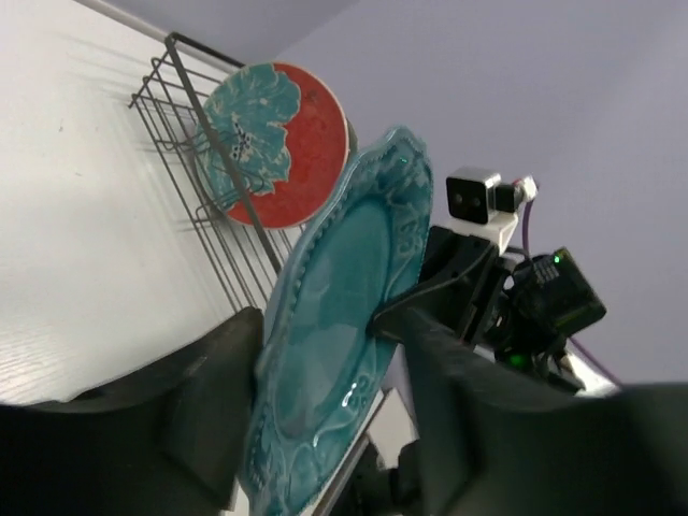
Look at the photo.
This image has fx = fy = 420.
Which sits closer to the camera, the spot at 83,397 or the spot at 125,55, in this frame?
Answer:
spot at 83,397
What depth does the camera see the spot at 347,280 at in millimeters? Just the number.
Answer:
226
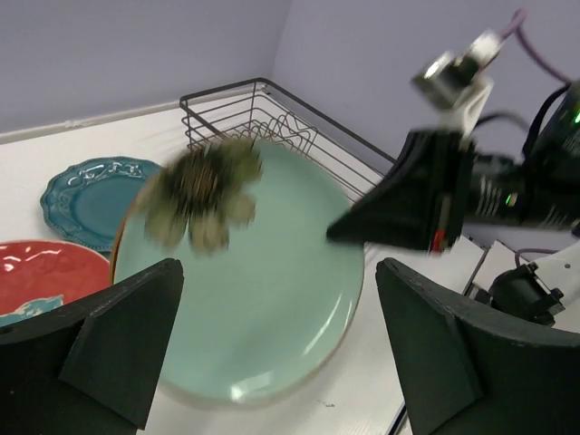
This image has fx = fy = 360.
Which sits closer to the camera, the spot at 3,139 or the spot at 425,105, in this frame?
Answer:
spot at 3,139
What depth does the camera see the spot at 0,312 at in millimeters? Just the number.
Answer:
378
